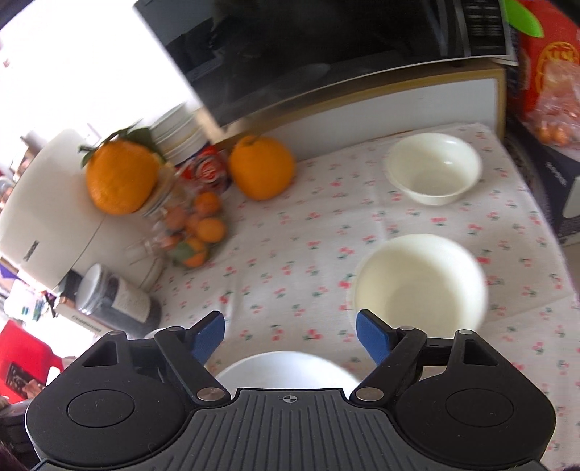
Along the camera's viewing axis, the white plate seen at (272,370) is 21.8 centimetres out.
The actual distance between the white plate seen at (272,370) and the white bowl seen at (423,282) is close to 16.1 centimetres.
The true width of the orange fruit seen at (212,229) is 4.2 centimetres.
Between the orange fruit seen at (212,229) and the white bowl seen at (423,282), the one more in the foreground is the white bowl.
